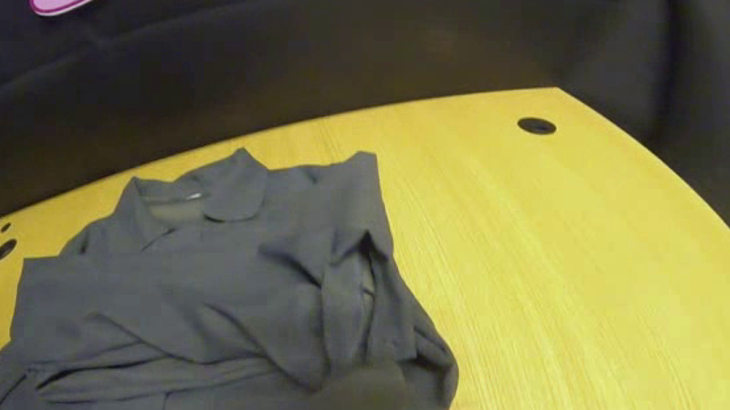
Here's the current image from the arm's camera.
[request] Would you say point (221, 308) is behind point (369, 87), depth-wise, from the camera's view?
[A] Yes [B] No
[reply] B
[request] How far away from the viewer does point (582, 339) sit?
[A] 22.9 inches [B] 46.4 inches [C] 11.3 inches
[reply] C
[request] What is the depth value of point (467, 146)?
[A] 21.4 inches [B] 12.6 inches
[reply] A
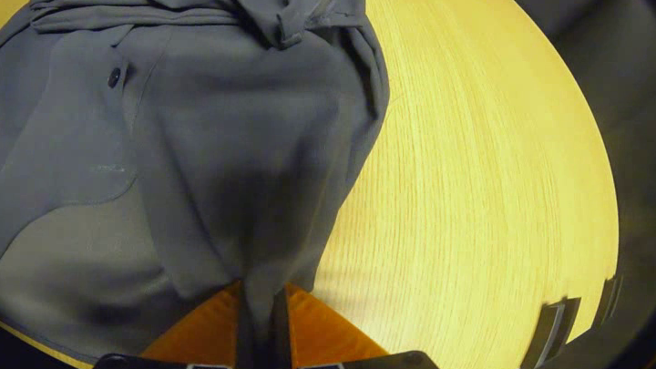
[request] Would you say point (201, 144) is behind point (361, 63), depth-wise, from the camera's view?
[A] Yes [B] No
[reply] B
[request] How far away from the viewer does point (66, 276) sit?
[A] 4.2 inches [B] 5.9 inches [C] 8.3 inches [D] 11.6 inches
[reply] A
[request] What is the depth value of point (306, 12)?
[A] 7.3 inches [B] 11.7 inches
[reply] A
